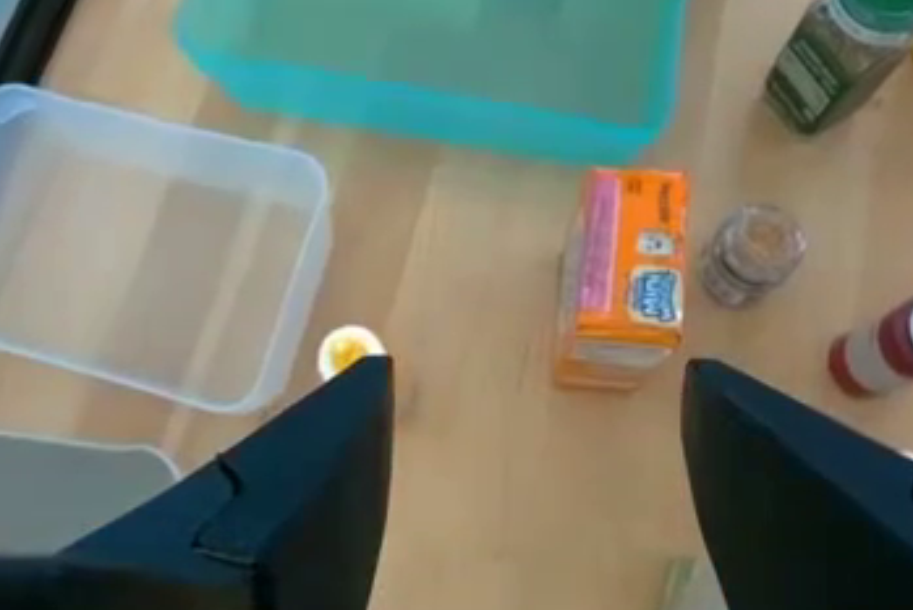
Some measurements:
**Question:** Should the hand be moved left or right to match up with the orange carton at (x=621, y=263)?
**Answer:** right

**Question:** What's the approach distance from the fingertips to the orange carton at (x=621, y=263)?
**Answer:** 0.203 m

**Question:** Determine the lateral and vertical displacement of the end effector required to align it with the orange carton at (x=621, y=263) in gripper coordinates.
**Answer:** right by 0.051 m; down by 0.060 m

